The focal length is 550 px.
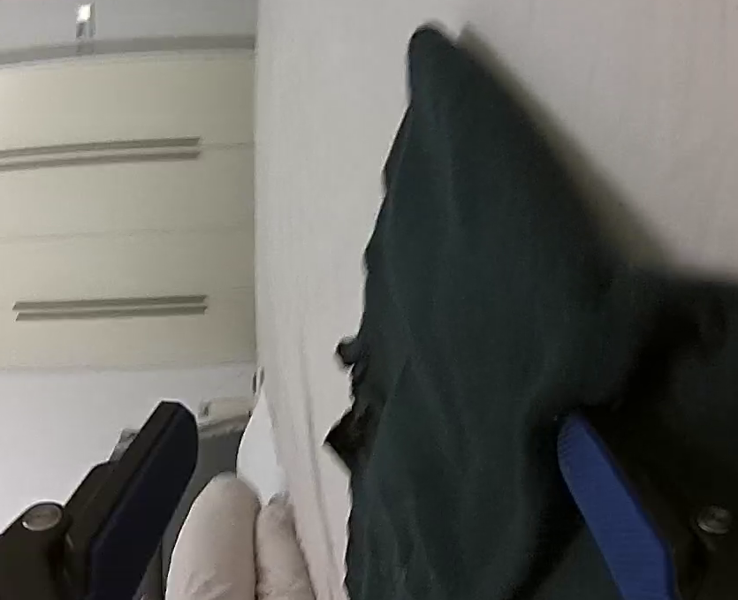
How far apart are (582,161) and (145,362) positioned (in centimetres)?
276.5

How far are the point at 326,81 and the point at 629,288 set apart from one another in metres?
0.380

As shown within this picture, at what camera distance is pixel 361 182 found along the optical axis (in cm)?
34.7

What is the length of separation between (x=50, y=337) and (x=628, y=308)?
280.2cm

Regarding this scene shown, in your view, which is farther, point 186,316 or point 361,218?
point 186,316

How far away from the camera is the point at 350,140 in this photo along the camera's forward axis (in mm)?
365

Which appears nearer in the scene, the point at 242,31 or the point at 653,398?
the point at 653,398

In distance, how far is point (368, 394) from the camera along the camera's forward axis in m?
0.352

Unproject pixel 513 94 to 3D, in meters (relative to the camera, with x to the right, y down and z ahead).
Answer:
(0.046, -0.065, 0.158)

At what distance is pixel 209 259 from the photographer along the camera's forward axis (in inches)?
94.77

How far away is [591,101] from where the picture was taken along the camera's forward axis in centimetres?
12.3

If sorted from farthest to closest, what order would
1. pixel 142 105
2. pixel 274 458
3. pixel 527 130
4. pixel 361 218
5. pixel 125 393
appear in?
pixel 125 393 > pixel 142 105 > pixel 274 458 > pixel 361 218 > pixel 527 130

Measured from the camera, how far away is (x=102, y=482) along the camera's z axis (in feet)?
0.263

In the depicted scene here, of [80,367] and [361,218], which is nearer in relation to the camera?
[361,218]

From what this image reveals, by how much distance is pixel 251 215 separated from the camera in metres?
2.351

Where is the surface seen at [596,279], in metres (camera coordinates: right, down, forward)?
(0.052, -0.004, 0.117)

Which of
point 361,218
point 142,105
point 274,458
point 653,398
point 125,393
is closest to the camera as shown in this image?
point 653,398

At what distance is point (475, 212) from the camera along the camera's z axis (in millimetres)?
158

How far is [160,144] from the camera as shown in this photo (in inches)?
81.46

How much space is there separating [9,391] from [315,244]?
102.33 inches

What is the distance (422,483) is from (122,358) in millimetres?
2653

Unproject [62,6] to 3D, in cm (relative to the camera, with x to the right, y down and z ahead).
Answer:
(-146.4, -135.0, 198.1)

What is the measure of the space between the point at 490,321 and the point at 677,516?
91 mm
